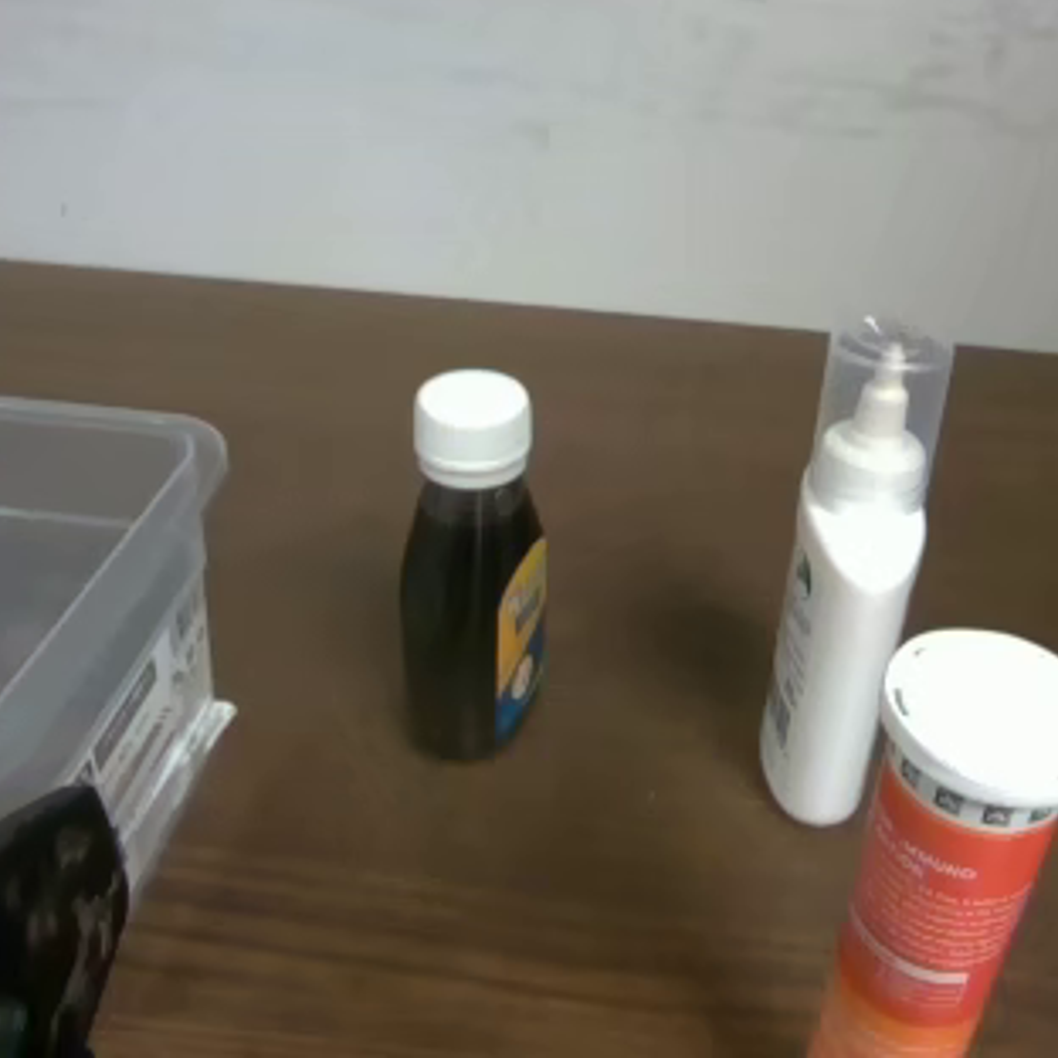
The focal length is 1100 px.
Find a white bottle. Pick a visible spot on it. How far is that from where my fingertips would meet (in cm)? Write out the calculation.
Where the fingertips would meet: pixel (645, 848), depth: about 9.5 cm
White bottle: pixel (866, 483), depth: about 27.0 cm
Forward = object depth - fingertip depth = 27.0 - 9.5 = 17.5 cm
Right of the fingertips: about 5.4 cm
Down from the fingertips: about -2.5 cm
Straight-line distance = sqrt(forward^2 + right^2 + down^2) = sqrt(17.5^2 + 5.4^2 + (-2.5)^2) = 18.5 cm
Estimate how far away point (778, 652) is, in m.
0.30
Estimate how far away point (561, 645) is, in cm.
37.3
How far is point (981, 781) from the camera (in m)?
0.16
